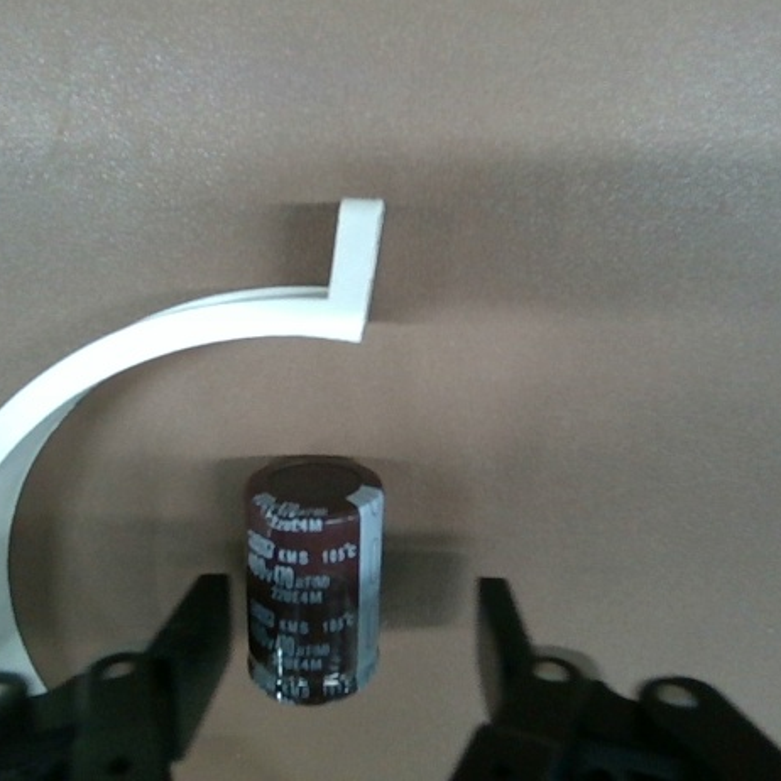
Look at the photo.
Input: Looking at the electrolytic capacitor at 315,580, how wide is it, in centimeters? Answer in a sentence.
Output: From the image, the width of the electrolytic capacitor at 315,580 is estimated at 2.8 cm.
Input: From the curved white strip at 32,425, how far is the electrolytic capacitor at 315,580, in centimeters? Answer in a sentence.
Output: The distance of the curved white strip at 32,425 from the electrolytic capacitor at 315,580 is about 6.2 cm.
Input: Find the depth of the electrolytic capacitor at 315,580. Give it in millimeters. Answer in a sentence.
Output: Measured from the camera, the electrolytic capacitor at 315,580 is 131 mm away.
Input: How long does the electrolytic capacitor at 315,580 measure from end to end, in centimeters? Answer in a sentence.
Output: Tip to tip, the electrolytic capacitor at 315,580 measures about 5.4 cm.
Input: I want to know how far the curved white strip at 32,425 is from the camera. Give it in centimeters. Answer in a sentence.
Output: The estimated depth of the curved white strip at 32,425 from the camera is 12.4 cm.
